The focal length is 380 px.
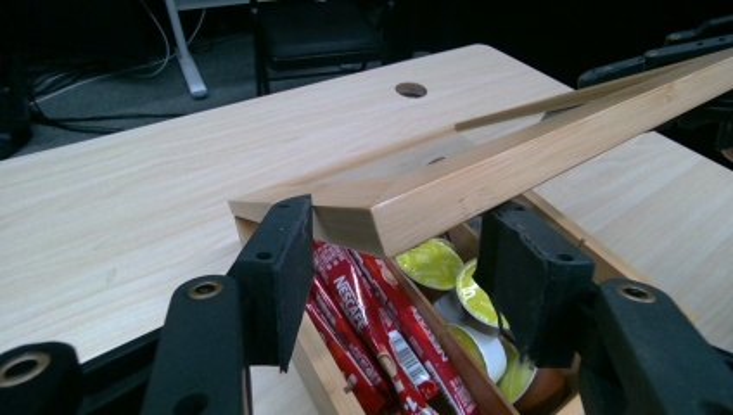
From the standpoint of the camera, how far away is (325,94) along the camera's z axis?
1.836 ft

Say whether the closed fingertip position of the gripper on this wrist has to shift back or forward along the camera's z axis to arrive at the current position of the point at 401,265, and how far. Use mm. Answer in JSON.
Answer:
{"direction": "forward", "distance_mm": 141}

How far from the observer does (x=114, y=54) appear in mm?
1659

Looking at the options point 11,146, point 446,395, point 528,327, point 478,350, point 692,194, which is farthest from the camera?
point 11,146

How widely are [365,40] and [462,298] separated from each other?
1158 mm

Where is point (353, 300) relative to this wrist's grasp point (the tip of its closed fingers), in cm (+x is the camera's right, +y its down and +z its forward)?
(-1.8, 4.9, 11.7)

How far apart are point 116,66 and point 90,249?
6.251ft

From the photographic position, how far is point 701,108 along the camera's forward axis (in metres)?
0.21

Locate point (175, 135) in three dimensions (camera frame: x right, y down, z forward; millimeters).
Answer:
(-237, -89, 463)

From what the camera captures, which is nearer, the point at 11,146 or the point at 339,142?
the point at 339,142

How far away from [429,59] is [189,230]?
506 millimetres

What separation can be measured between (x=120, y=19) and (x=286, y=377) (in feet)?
5.93

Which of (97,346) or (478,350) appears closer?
(478,350)

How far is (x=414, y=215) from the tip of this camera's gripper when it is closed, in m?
0.02

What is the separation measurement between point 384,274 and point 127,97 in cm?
187.3

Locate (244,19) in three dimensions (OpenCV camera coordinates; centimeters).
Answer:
(-73.9, -113.9, 226.0)

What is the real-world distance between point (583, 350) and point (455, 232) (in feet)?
0.74

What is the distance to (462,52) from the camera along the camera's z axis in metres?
0.70

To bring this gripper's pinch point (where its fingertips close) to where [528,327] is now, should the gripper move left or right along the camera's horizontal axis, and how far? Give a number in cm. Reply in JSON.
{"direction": "right", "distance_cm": 2.4}

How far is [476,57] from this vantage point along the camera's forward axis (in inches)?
26.97

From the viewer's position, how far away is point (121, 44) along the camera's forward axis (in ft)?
5.30

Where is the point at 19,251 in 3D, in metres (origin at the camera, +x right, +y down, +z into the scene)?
(-0.308, 0.039, 0.330)

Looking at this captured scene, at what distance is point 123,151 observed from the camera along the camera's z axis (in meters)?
0.43

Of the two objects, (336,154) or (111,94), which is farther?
(111,94)

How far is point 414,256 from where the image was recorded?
263mm

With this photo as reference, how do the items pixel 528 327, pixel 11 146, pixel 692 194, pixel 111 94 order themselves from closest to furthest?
pixel 528 327, pixel 692 194, pixel 11 146, pixel 111 94

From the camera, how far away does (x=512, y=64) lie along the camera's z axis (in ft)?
2.21
